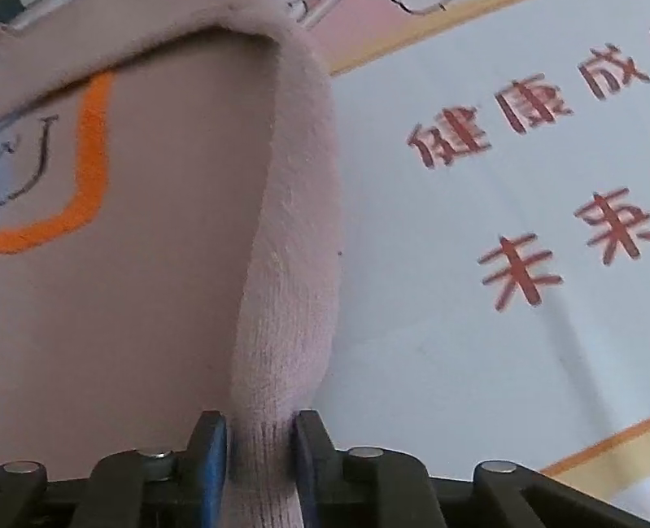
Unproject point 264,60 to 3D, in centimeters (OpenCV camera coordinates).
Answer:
(-2.6, -9.4, 27.0)

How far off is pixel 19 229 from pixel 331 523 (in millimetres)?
237

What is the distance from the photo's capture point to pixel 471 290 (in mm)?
189

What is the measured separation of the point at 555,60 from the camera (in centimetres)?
22.9

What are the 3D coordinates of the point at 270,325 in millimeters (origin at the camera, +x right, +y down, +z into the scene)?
(-13, 15, 143)

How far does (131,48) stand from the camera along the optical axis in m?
0.302

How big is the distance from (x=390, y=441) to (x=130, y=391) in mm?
91

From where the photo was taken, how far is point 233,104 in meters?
0.262

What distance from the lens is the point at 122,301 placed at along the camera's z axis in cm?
22.3

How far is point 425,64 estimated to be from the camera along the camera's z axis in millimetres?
251

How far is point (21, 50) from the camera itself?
0.369 m

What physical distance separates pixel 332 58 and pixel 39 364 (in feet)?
0.616

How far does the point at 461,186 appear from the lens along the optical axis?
21.1 cm

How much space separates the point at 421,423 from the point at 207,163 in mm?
140

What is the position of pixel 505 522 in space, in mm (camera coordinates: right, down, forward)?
(25, 34, 73)

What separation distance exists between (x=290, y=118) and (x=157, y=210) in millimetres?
85

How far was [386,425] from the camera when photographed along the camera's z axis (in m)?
0.174

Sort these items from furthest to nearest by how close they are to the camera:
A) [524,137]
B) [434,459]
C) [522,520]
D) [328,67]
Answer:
1. [328,67]
2. [524,137]
3. [434,459]
4. [522,520]

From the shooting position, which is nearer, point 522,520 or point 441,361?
point 522,520

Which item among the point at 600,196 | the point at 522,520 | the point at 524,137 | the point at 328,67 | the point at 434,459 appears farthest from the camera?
the point at 328,67

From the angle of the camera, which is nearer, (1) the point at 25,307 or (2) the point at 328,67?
(1) the point at 25,307

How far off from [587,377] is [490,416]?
3.1cm
